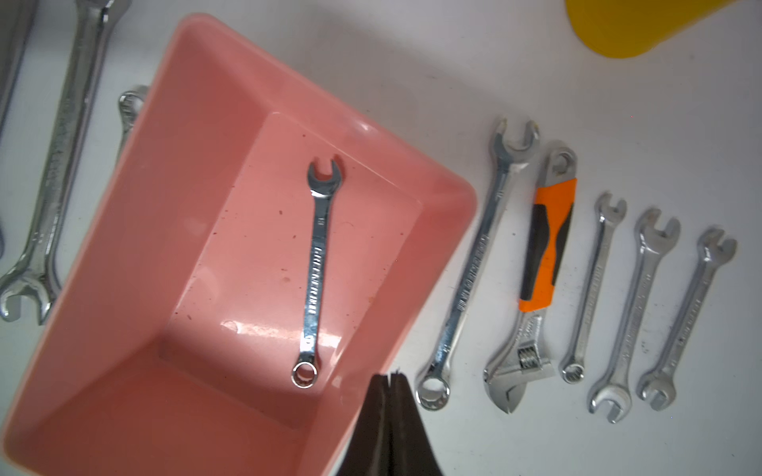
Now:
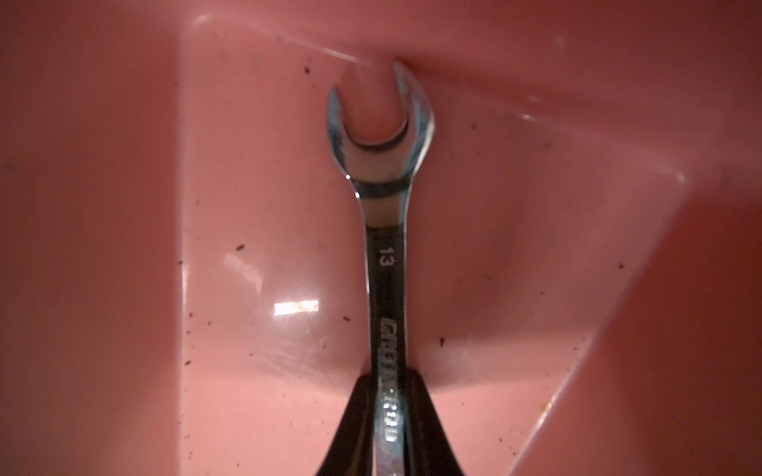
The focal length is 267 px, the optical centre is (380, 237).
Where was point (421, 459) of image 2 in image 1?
on the gripper
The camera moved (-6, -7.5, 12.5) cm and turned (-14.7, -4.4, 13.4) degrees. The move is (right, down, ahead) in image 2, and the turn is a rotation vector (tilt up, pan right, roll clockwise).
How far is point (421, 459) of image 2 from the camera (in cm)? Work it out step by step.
In image 1: it moves with the camera, so can't triangulate
Depth ≈ 6.0 cm
